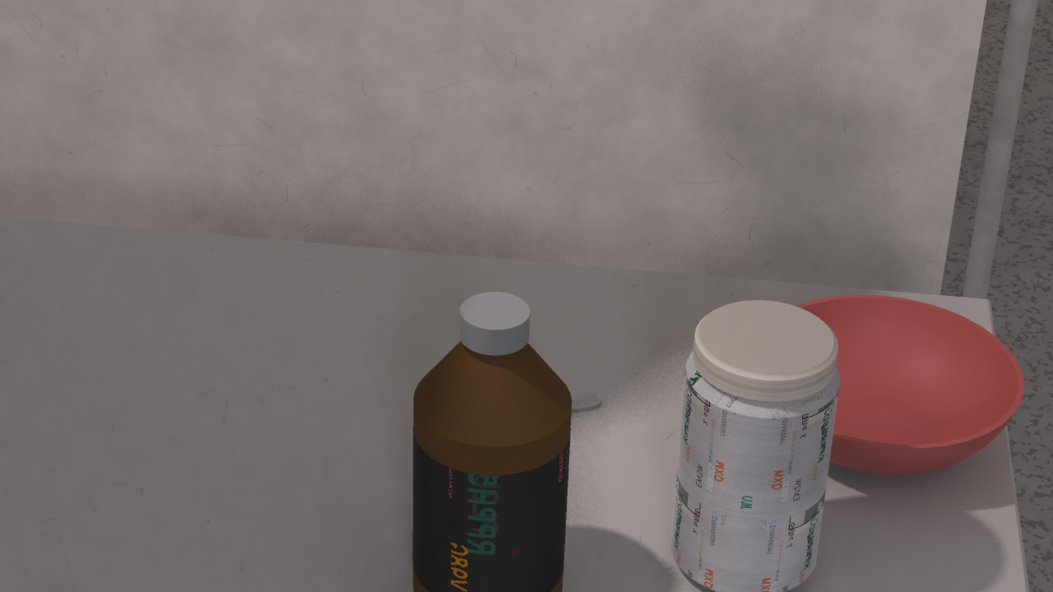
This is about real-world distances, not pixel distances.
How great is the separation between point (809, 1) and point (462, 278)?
0.38 m

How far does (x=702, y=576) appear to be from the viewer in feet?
3.25

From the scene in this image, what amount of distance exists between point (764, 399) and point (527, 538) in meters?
0.12

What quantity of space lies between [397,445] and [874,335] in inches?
10.35

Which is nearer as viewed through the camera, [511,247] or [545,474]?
[545,474]

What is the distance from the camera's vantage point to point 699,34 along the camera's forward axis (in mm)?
1478

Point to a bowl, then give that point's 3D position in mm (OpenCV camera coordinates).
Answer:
(915, 384), at (206, 47, 1135)

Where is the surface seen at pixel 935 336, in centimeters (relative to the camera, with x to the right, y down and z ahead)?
(21.7, 2.2, 113.7)

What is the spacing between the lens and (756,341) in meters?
0.95

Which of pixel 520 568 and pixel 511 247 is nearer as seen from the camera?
pixel 520 568

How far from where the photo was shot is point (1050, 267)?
8.792 ft

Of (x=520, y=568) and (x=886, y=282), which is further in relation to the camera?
(x=886, y=282)

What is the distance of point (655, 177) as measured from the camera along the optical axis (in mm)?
1541

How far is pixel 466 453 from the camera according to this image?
91.6cm

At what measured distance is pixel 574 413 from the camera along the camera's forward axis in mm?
1117

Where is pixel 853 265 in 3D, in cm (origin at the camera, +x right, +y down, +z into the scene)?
(23.8, -2.2, 156.2)

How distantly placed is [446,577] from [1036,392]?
1612mm

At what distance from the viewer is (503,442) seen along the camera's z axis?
2.993ft

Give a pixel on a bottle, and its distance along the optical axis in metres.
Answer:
[490, 460], 0.916 metres
